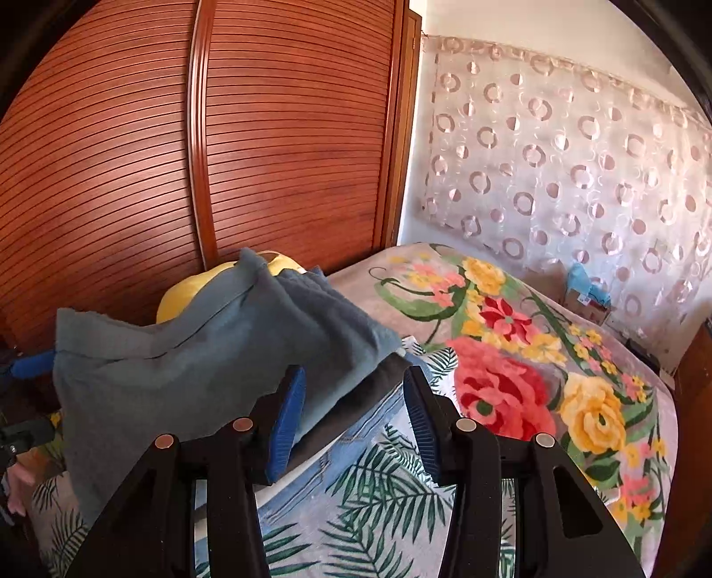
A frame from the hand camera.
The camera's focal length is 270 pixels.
which is nearer, pixel (398, 274) or pixel (215, 97)
Use a full sentence.

In this photo, of pixel (398, 274) and pixel (215, 97), the one closer to the camera is pixel (215, 97).

How far is pixel (398, 274) located from pixel (287, 214)? Use a full sentence.

The distance separating pixel (398, 274) and pixel (287, 214) is roughly 18.1 in.

Camera-to-pixel (287, 214) range? Use a full sentence.

In camera coordinates, pixel (287, 214) has a depth of 32.5 in.

